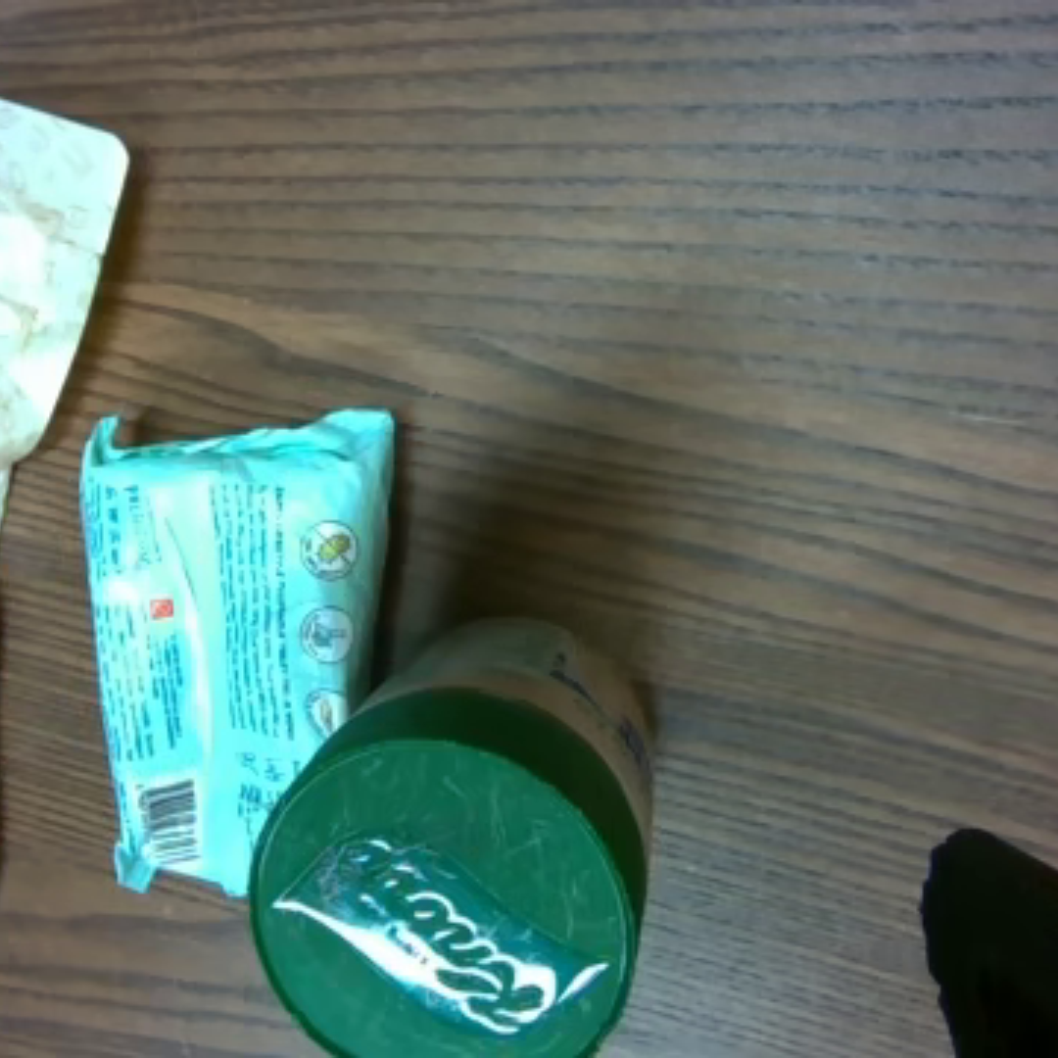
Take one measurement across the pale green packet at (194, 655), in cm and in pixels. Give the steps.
Real size ~ 6.4 cm
Opposite edges: (98, 659), (371, 649)
Size in pixels = sqrt((371 - 98)**2 + (659 - 649)**2) = 273 px
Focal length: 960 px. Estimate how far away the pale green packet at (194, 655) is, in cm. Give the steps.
Depth = focal length * real size / size in pixels = 960 * 6.4 / 273 = 22.5 cm
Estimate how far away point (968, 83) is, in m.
0.195
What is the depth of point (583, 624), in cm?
22.8
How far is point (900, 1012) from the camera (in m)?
0.225
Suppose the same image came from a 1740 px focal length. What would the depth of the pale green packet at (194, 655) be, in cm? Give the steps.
Depth = focal length * real size / size in pixels = 1740 * 6.4 / 273 = 40.8 cm
